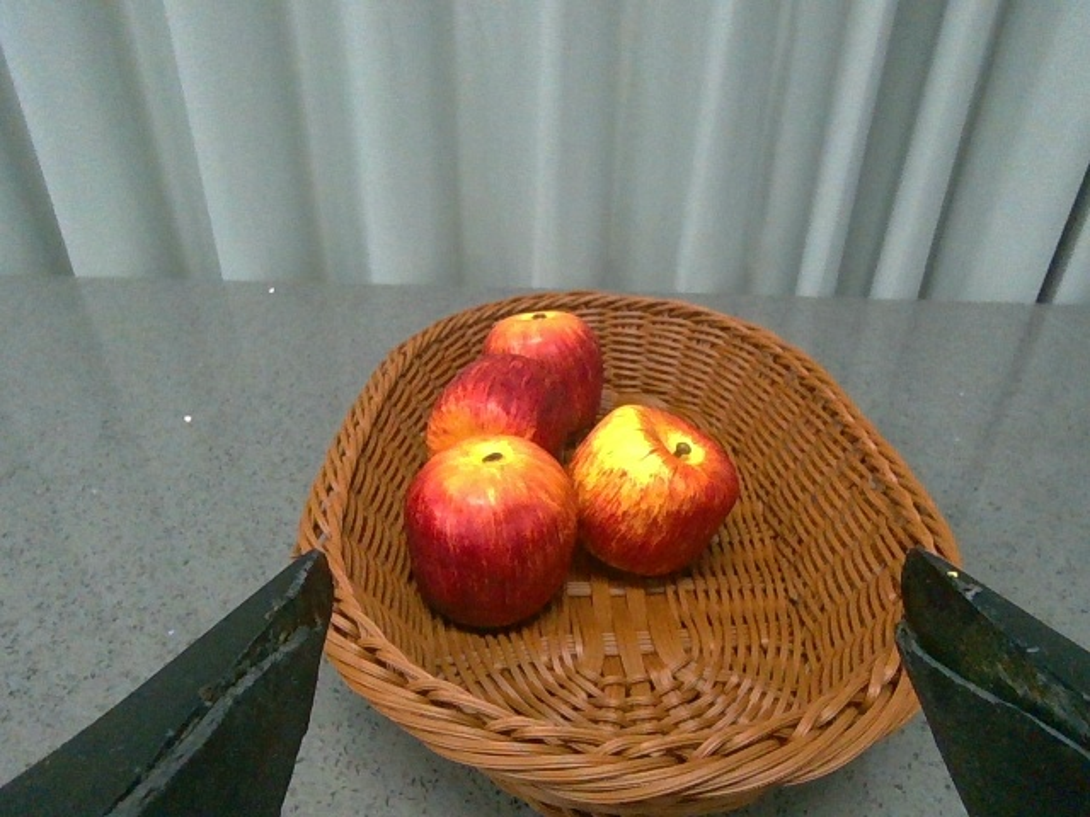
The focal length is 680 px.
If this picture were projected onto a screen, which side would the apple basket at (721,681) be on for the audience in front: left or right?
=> right
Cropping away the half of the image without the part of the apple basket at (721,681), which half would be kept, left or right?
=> right
